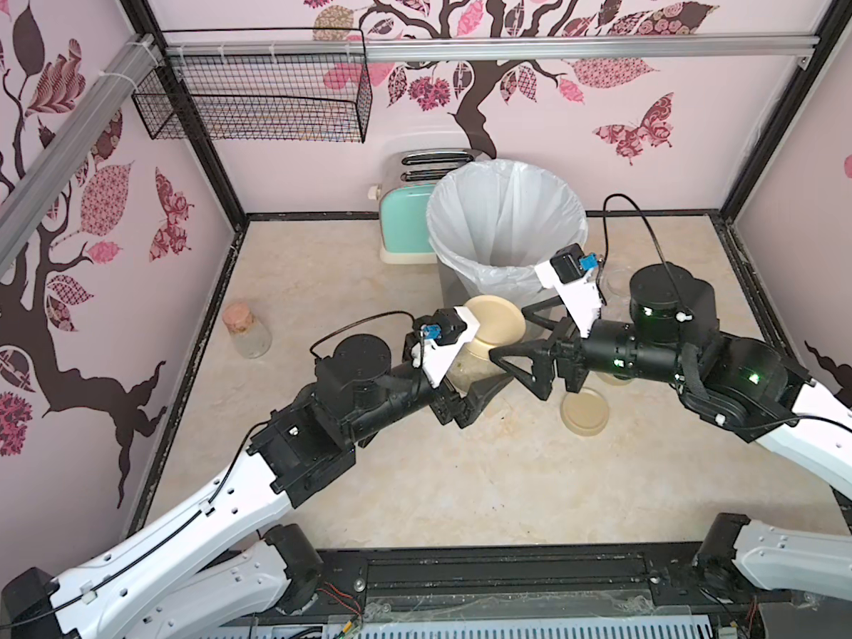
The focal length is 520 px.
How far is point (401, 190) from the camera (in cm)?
102.6
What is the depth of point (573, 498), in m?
0.838
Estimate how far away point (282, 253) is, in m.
1.161
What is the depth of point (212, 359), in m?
0.993
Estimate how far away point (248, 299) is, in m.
1.087
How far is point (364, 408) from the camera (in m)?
0.519
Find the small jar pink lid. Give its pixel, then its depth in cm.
(249, 333), 93.8 cm
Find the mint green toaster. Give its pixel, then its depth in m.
(404, 202), 1.025 m
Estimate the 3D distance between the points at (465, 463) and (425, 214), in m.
0.422
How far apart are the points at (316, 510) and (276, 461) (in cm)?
39.5
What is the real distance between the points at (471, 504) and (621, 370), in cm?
43.6
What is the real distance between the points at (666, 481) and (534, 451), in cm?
22.1
